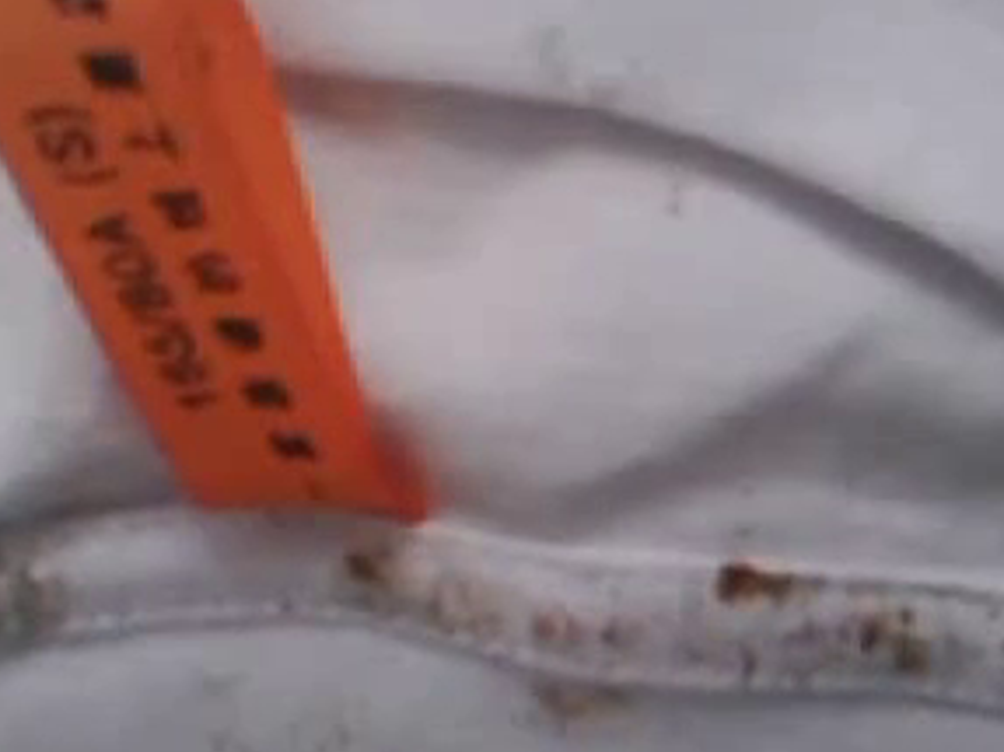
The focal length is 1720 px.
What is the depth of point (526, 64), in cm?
11.6
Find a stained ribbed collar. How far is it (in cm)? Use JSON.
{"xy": [519, 641], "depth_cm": 12.9}
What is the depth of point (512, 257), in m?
0.120
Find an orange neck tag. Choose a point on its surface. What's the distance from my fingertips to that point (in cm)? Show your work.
Where the fingertips would meet: pixel (500, 741), depth ~ 12.0 cm
Orange neck tag: pixel (152, 190), depth ~ 10.7 cm
Forward = object depth - fingertip depth = 10.7 - 12.0 = -1.3 cm
Right of the fingertips ~ -2.2 cm
Down from the fingertips ~ -3.8 cm
Total distance = sqrt(forward**2 + right**2 + down**2) = sqrt((-1.3)**2 + (-2.2)**2 + (-3.8)**2) = 4.6 cm
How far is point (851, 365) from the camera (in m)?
0.121
